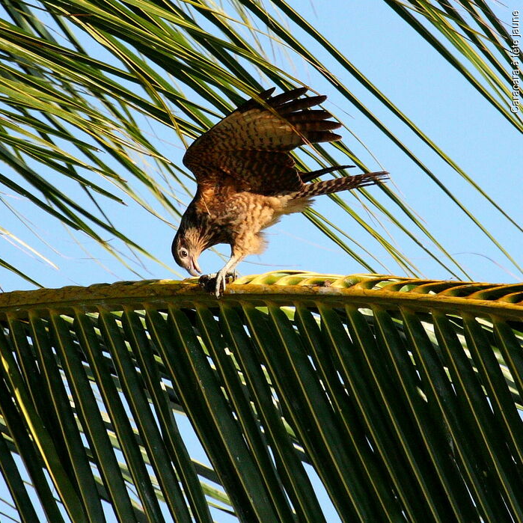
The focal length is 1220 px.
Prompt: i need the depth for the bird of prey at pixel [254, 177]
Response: around 6.9 feet

